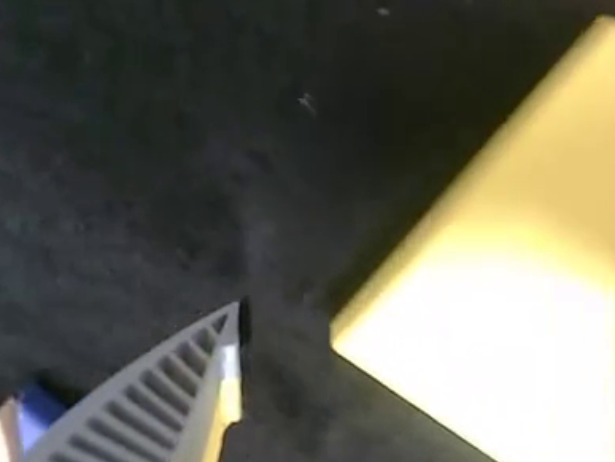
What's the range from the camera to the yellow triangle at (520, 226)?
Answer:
About 11.7 centimetres
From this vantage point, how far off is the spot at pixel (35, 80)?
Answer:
About 11.4 centimetres
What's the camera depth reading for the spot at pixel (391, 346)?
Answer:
About 12.7 centimetres
